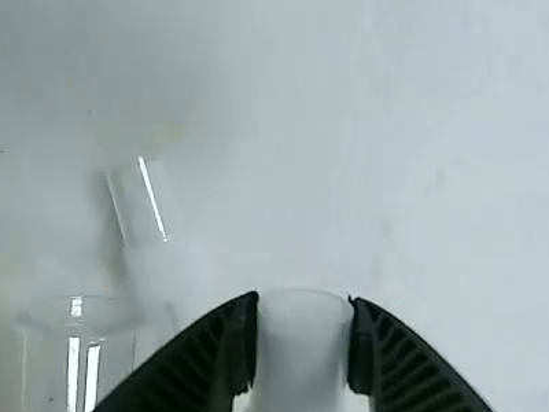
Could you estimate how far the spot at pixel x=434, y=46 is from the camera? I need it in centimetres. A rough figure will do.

18

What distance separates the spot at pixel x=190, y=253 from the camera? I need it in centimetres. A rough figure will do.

19

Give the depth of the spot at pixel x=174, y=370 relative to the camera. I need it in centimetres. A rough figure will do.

11

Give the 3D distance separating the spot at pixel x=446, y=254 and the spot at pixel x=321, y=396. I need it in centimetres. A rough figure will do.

7

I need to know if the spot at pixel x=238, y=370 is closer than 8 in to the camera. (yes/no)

Yes.

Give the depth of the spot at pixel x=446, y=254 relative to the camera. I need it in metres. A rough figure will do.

0.19

